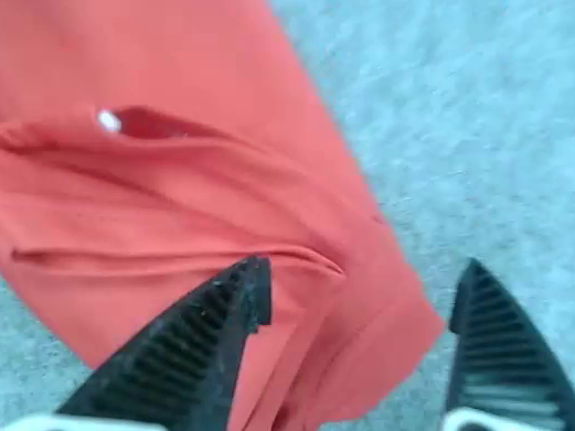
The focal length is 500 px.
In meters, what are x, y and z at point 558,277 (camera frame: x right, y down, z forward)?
(0.121, 0.028, 0.222)

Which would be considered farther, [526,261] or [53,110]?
[526,261]

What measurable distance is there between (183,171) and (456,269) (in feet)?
0.391

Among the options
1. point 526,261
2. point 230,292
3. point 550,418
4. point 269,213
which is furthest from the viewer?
point 526,261

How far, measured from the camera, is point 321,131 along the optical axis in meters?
0.170

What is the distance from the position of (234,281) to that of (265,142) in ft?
0.186

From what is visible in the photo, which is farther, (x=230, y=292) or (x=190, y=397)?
(x=230, y=292)

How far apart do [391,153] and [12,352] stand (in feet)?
0.487

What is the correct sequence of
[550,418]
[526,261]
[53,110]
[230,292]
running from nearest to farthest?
[550,418] → [230,292] → [53,110] → [526,261]

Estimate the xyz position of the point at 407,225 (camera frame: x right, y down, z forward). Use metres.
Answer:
(0.047, 0.004, 0.196)

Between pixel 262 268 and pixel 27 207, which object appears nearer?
pixel 262 268

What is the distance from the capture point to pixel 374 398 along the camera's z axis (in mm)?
204

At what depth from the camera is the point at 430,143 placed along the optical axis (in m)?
0.187

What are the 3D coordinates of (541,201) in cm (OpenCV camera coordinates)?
(10.6, -0.6, 20.7)

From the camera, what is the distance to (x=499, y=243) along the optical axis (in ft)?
0.685

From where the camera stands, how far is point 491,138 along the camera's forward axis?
193 millimetres

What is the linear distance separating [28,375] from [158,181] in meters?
0.083

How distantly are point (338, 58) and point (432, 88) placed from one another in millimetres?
38

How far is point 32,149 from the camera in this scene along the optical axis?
151 millimetres

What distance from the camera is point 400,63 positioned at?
0.175 m

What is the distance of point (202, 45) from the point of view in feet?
0.499

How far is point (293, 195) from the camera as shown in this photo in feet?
0.554

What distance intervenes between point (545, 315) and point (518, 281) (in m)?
0.026
